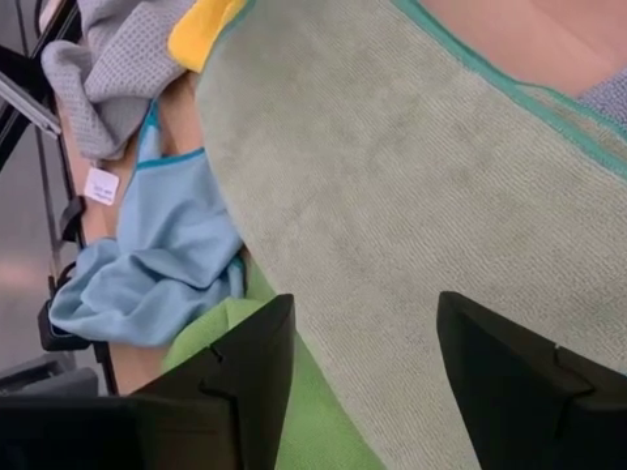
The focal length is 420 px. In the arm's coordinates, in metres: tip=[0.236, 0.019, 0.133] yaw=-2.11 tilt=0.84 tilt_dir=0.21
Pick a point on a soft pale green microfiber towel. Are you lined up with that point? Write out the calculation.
Soft pale green microfiber towel: pixel (417, 184)
Spot straight below the gripper: (495, 318)
Offset right in the image ≈ -0.036 m
Offset up in the image ≈ 0.073 m
Image right, in the arm's axes = (cos(yaw), sin(yaw)) = (cos(-2.11), sin(-2.11)) = (-0.513, -0.858)
Image up, in the arm's axes = (-sin(yaw), cos(yaw)) = (0.858, -0.513)
Move = offset right × image right + offset up × image up = -0.036 × (-0.513, -0.858) + 0.073 × (0.858, -0.513) = (0.081, -0.007) m
Target = tip + move = (0.236, 0.019) + (0.081, -0.007) = (0.317, 0.012) m
Length of the move = √(0.081² + (-0.007)²) = 0.081 m
Lined up (within 0.02 m)? 0.081 ≥ 0.02, so no
